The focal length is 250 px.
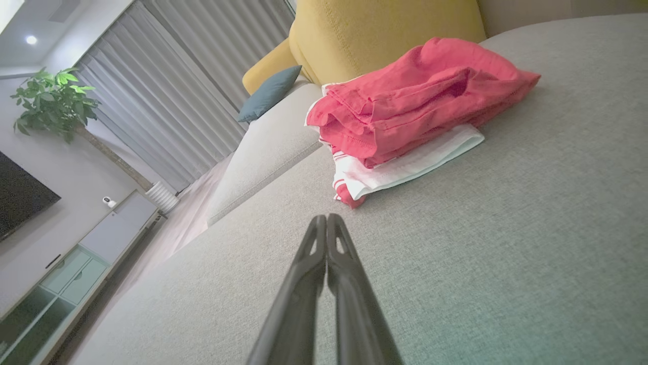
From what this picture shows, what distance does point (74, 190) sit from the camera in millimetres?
2554

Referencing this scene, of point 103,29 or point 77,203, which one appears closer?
point 77,203

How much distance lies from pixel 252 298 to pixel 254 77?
9.573 feet

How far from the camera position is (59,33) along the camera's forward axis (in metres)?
2.793

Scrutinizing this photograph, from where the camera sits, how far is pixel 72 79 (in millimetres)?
2687

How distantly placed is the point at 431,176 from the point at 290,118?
2.508 ft

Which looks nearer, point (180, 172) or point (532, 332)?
point (532, 332)

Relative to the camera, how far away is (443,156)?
0.742 ft

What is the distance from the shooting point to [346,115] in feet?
0.786

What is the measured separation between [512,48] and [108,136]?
4450mm

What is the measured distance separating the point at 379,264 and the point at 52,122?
12.743 ft

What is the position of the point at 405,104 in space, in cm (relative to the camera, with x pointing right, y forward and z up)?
(6.9, 21.0, 8.3)

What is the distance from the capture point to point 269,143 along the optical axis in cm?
80.2

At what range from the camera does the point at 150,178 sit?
3.638 m

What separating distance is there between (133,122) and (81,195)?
1.378 metres

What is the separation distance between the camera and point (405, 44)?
0.516 meters

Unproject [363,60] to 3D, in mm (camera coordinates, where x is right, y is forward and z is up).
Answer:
(83, 532, 306)

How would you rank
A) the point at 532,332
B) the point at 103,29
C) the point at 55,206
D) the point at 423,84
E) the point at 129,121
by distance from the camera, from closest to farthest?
1. the point at 532,332
2. the point at 423,84
3. the point at 55,206
4. the point at 103,29
5. the point at 129,121

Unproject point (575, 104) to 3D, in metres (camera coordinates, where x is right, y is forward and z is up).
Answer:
(0.205, 0.194, 0.080)

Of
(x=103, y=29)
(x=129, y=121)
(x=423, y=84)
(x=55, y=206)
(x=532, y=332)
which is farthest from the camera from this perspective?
(x=129, y=121)

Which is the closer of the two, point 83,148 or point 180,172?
point 83,148

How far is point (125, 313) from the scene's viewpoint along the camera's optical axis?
452mm

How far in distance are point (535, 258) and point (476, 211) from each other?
4.9 cm
